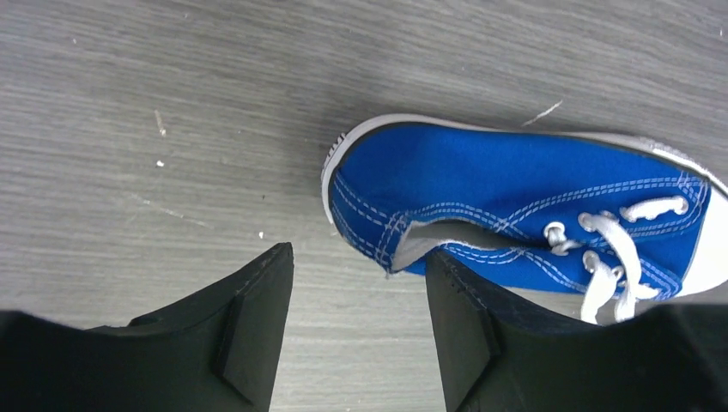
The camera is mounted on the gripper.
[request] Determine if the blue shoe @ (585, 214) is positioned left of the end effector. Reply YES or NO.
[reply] NO
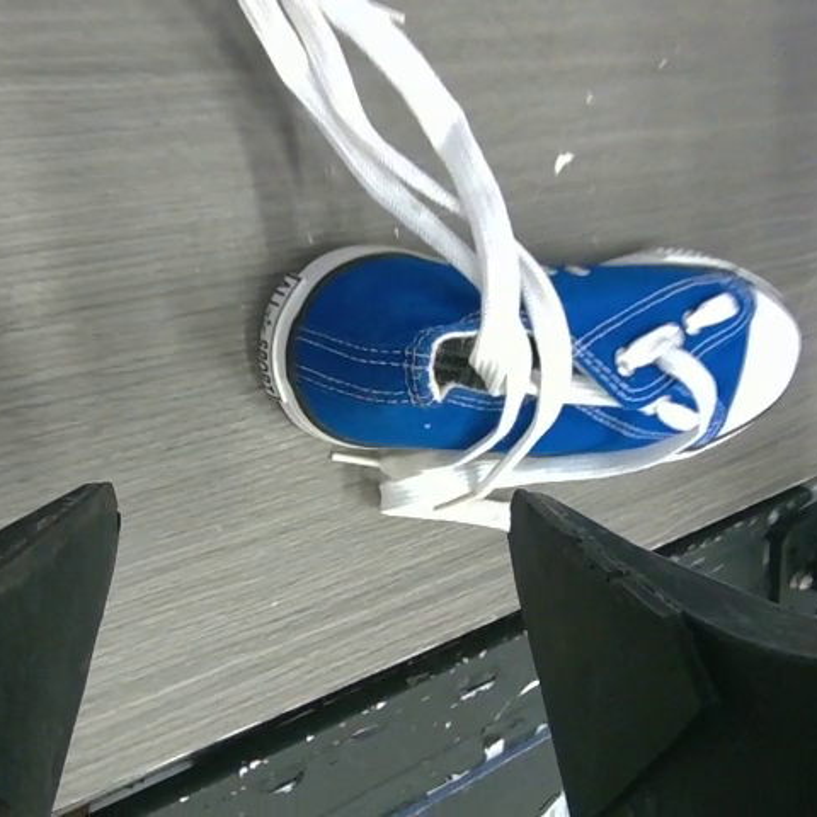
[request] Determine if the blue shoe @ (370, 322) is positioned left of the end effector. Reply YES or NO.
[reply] NO
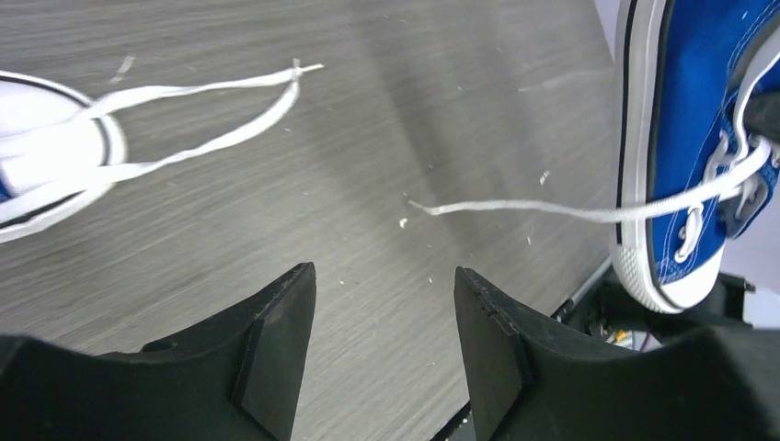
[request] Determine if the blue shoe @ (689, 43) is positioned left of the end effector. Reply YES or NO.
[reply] NO
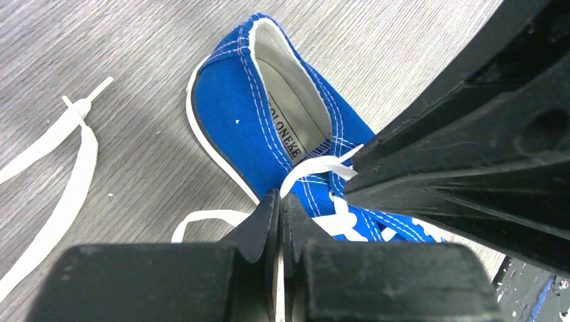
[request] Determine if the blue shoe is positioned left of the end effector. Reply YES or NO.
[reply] YES
